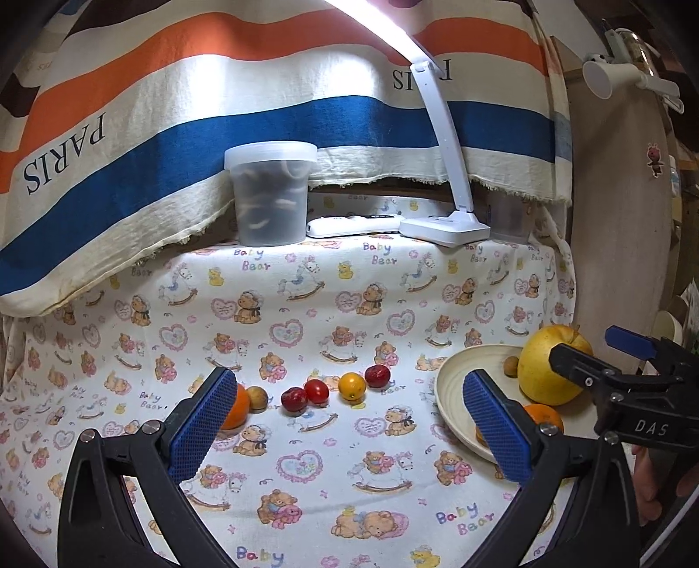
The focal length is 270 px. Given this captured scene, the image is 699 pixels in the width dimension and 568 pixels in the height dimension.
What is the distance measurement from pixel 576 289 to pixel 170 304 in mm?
593

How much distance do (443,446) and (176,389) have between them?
0.917ft

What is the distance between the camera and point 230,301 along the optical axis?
0.840 feet

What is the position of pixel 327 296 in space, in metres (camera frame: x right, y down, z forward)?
(-0.021, 0.005, 0.281)

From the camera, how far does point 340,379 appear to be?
10.12 inches

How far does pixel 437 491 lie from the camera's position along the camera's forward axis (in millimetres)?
148

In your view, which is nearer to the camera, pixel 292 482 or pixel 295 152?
pixel 292 482

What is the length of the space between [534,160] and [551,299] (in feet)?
0.803

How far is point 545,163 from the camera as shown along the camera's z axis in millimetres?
247

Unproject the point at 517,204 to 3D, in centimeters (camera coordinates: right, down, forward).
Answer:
(25.1, -12.9, 32.6)

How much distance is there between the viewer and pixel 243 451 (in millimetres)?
183

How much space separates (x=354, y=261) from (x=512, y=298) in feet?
0.812

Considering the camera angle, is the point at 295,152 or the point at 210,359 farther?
the point at 210,359

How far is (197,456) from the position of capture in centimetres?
6.6

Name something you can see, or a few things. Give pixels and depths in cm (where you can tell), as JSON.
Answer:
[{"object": "big yellow apple", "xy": [546, 366]}, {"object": "white desk lamp", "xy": [446, 227], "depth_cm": 28.5}, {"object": "grey cup", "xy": [508, 219], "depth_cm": 34.6}, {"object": "tangerine", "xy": [235, 409]}, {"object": "white remote", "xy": [350, 226], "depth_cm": 31.8}, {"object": "cream plate", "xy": [455, 385], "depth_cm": 26.2}]

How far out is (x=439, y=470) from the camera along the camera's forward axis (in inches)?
6.58

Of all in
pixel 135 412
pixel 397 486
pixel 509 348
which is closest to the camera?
pixel 397 486

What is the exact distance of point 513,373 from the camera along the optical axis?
26.1 centimetres
